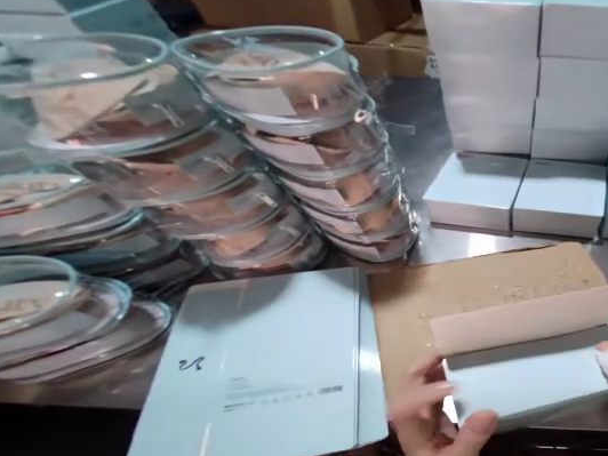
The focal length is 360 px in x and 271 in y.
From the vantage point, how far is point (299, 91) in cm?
41.4

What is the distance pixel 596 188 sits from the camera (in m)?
0.474

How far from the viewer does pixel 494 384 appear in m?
0.212

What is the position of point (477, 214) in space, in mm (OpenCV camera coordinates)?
(234, -43, 551)

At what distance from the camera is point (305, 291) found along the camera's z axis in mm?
547

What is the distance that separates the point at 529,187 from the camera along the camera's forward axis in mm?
532

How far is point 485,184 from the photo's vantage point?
1.860 feet

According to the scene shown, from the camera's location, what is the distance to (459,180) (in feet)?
1.951

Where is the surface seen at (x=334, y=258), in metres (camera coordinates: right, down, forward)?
(0.036, 0.060, 0.667)

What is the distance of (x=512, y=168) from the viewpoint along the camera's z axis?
0.585 m

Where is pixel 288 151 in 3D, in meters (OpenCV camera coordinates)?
(-0.010, -0.102, 0.465)

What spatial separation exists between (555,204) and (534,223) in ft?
0.167

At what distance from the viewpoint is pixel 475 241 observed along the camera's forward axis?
282.2 cm

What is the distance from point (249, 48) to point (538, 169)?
40.4 centimetres
